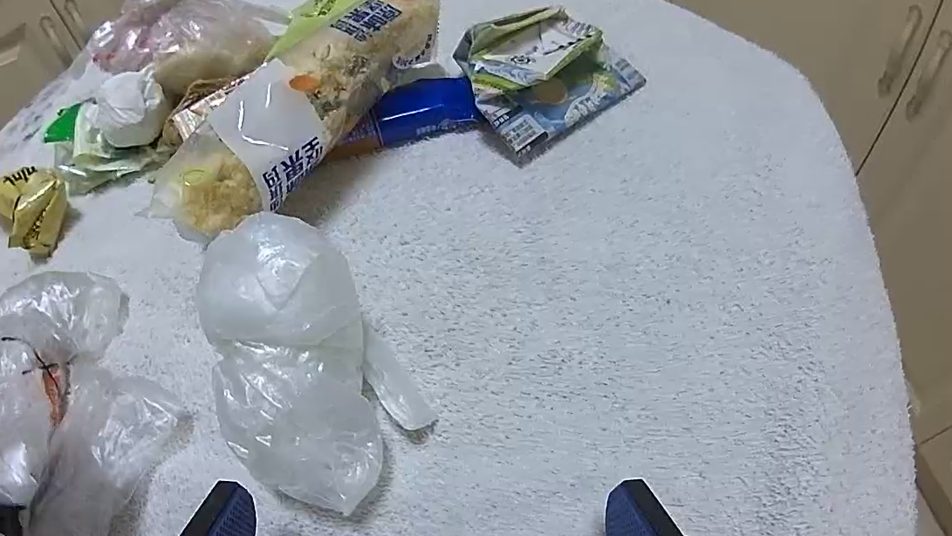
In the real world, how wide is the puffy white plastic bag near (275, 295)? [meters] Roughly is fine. 0.05 meters
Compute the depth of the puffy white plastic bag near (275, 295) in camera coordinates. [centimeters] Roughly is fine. 13 centimeters
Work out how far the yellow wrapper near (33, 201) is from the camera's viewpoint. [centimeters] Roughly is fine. 20 centimeters
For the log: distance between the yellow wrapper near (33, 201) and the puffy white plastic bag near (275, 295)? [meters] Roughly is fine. 0.18 meters
